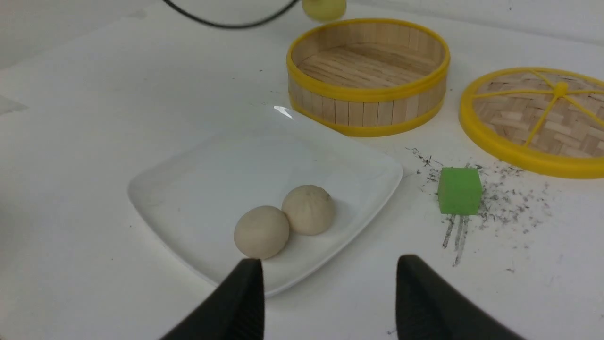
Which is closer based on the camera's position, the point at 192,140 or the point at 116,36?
the point at 192,140

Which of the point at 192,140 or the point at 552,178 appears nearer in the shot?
the point at 552,178

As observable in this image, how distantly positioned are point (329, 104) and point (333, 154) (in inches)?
2.60

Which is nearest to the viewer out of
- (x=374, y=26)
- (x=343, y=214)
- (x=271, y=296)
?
(x=271, y=296)

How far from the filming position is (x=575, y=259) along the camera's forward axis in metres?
0.387

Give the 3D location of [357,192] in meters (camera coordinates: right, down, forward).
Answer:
(0.050, 0.016, 0.464)

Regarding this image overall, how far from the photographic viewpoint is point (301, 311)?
1.198ft

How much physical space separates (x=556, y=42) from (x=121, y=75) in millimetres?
726

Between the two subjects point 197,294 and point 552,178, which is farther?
point 552,178

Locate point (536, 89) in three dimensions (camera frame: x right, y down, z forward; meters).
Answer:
(0.281, -0.110, 0.536)

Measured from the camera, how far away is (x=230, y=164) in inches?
20.31

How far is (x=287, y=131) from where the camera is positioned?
559 mm

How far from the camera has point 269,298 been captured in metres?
0.376

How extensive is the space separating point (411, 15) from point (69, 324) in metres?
0.757

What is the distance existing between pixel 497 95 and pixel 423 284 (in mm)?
518

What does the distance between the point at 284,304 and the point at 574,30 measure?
0.664 meters

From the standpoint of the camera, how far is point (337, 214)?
441mm

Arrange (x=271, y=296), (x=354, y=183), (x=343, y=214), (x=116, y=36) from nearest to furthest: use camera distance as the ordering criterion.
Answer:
1. (x=271, y=296)
2. (x=343, y=214)
3. (x=354, y=183)
4. (x=116, y=36)

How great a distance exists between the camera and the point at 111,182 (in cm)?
51.3

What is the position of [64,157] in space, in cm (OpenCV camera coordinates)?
(-31.8, -2.5, 55.5)

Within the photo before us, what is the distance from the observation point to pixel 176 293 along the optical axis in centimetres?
38.6

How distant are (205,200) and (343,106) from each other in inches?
7.91

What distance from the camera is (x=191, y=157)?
0.525 metres
